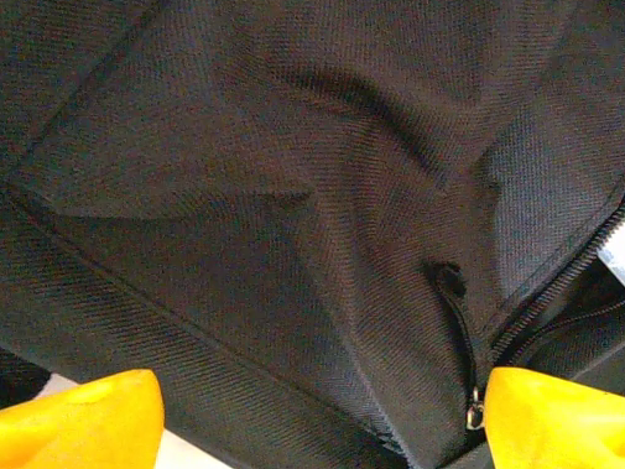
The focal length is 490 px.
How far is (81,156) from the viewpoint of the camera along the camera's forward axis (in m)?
0.101

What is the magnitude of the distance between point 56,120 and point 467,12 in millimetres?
107

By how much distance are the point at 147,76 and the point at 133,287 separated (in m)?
0.049

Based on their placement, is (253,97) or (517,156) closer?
(253,97)

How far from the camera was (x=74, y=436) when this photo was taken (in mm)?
69

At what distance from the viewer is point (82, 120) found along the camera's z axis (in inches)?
4.04

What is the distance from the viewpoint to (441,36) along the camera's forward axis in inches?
5.04

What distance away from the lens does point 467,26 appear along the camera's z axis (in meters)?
0.129

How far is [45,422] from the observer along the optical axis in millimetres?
74

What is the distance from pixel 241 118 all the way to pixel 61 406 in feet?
0.217

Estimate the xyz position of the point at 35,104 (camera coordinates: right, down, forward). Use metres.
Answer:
(-0.060, -0.028, 0.103)

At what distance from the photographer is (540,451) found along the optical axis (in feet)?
0.243

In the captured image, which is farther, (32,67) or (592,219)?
(592,219)

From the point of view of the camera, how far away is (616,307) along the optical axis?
17.5 centimetres

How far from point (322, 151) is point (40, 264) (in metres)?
0.069

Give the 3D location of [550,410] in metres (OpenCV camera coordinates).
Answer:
(0.036, 0.026, 0.074)

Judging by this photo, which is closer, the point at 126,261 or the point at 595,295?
the point at 126,261

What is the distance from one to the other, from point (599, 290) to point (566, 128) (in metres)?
0.064

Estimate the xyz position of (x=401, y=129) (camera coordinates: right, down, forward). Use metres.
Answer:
(0.024, -0.028, 0.130)

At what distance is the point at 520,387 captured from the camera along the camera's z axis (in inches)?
3.21

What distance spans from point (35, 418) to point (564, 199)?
15.1cm
